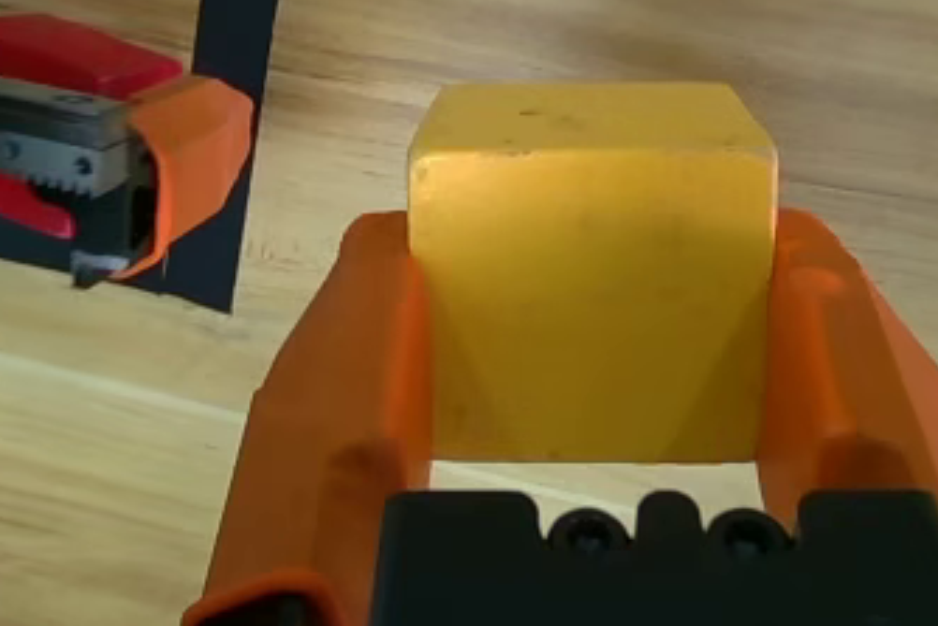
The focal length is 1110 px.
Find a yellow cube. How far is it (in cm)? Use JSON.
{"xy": [588, 217], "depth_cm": 12.4}
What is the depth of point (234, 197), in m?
0.29
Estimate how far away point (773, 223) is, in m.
0.12
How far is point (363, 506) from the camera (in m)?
0.10
